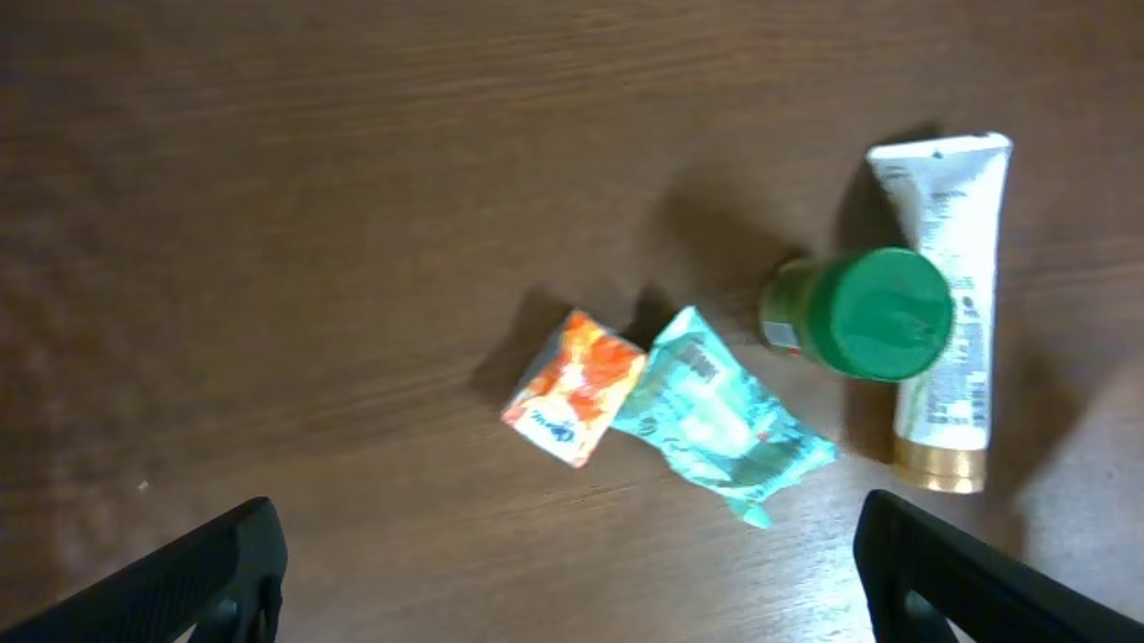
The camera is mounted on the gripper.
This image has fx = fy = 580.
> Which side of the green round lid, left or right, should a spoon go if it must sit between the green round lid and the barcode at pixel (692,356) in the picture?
Left
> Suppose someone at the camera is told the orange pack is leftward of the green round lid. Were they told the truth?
Yes
